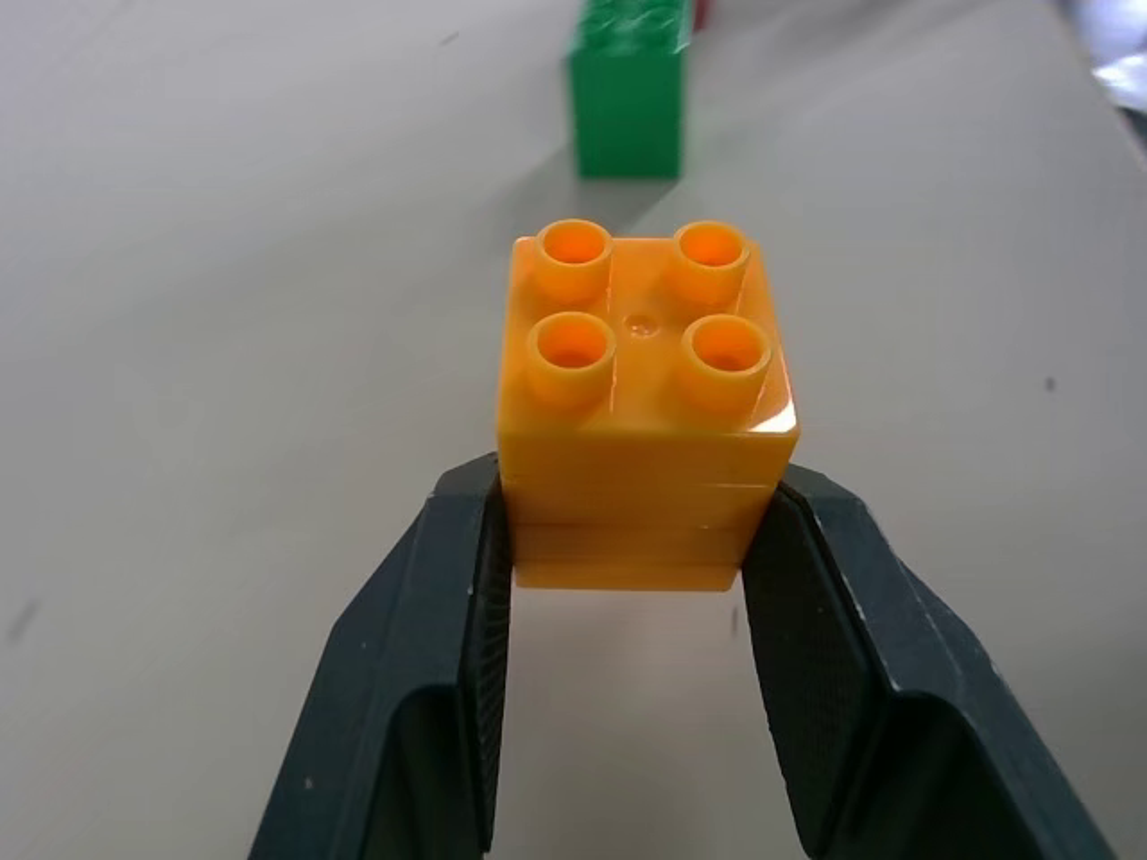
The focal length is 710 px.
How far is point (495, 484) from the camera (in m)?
0.087
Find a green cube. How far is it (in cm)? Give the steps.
Pixel: (628, 88)
Edges: (568, 87), (683, 90)
Size in pixels = sqrt((683 - 568)**2 + (90 - 87)**2) = 115 px
Physical size ~ 3.3 cm
Distance from the camera = focal length * physical size / size in pixels = 710 * 3.3 / 115 = 20.4 cm
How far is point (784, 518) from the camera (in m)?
0.082
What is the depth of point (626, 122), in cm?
20.5
